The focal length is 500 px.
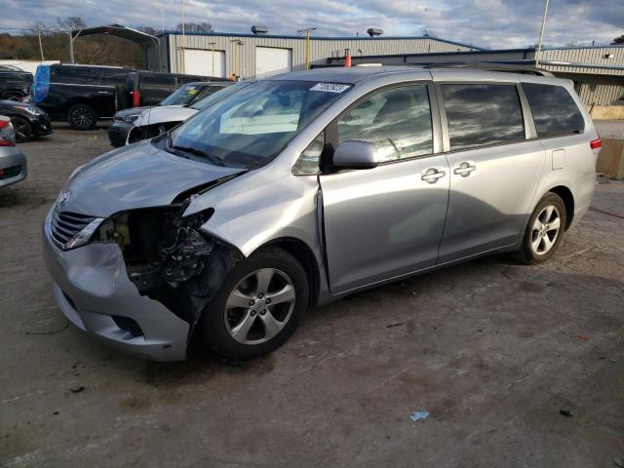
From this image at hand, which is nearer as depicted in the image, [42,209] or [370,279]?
[370,279]

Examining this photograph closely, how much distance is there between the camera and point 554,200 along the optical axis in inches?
186

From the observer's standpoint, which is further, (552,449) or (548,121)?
(548,121)

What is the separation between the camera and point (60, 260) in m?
2.96

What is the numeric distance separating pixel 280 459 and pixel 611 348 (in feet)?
8.26

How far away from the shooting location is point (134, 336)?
280cm

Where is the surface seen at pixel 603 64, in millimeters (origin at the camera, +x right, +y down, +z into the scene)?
(20407, -11861, 35188)

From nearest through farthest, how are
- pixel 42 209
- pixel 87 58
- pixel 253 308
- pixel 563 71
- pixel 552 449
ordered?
pixel 552 449 < pixel 253 308 < pixel 42 209 < pixel 563 71 < pixel 87 58

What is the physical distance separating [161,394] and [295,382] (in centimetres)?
77

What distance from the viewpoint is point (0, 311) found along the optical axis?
3.65 metres

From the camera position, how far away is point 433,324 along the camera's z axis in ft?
12.3

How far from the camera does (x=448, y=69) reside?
4051mm

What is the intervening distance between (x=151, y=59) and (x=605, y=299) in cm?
4103

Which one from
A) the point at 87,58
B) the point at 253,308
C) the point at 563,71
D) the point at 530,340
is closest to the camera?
the point at 253,308

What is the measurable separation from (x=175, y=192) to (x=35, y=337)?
147cm

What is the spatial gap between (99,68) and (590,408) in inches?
662

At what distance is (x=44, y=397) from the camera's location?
2756 millimetres

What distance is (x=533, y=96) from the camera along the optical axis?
4523 millimetres

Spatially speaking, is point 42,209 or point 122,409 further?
point 42,209

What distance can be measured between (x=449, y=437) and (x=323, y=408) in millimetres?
677

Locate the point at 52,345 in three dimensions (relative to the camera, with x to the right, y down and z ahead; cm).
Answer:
(-168, 72, 325)

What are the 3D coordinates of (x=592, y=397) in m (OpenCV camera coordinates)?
(1.65, 0.96, 2.95)

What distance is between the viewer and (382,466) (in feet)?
7.75
